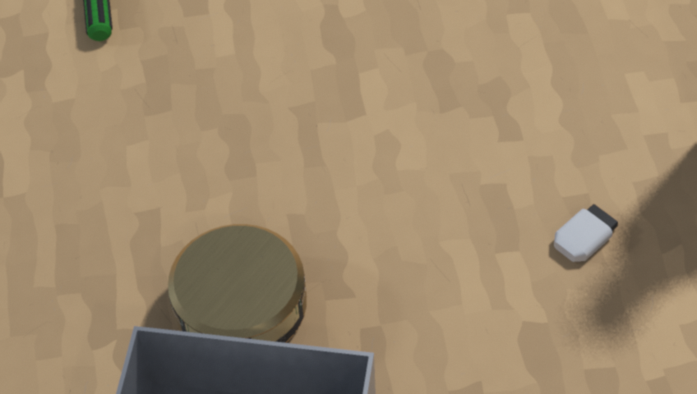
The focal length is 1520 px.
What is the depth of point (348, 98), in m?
1.068
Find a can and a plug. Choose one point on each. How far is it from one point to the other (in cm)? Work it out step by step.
Can: at (238, 285), depth ≈ 93.8 cm
Plug: at (584, 233), depth ≈ 98.1 cm
Gap in the image plane ≈ 22.2 cm
Depth gap = 98.1 - 93.8 = 4.3 cm
Distance = √(gap in the image plane² + depth gap²) = √(22.2² + 4.3²) = 22.6 cm
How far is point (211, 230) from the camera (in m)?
0.965
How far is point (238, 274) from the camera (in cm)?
94.3
